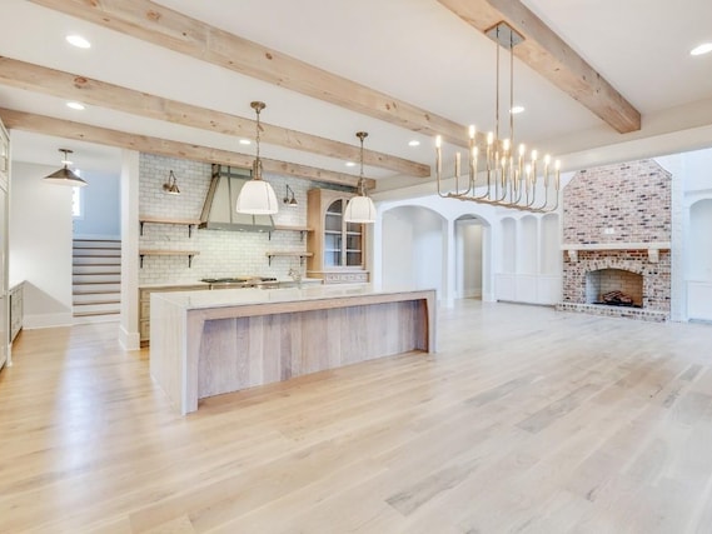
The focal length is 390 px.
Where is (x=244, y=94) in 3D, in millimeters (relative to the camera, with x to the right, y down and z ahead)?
(-1050, -1624, 3657)

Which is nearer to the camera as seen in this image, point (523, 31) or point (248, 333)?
point (523, 31)

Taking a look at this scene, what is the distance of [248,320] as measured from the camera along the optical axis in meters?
3.50

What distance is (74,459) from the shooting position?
2251mm

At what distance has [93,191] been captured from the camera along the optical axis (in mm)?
9931

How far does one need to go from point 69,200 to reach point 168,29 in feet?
18.4

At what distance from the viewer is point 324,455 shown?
2335 mm

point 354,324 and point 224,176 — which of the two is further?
point 224,176

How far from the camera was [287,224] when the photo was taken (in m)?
6.94

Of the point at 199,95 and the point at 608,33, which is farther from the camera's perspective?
the point at 199,95

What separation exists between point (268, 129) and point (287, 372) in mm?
2784

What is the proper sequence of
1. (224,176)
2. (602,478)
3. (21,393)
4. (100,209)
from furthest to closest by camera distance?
1. (100,209)
2. (224,176)
3. (21,393)
4. (602,478)

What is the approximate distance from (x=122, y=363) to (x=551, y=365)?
4.75 metres

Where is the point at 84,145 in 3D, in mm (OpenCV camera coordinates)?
(-3506, -1565, 4983)

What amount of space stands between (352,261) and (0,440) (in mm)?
5722

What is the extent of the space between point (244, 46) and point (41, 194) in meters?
5.72

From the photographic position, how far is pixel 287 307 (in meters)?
3.33

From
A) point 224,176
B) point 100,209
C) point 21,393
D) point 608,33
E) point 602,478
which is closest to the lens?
point 602,478

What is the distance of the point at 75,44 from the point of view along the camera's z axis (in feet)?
9.10

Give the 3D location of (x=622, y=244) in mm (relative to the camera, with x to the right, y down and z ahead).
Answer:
(5459, -459, 8083)

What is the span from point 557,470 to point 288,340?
2.42 m

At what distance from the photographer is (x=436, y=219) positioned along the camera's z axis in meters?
10.8

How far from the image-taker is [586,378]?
3888mm
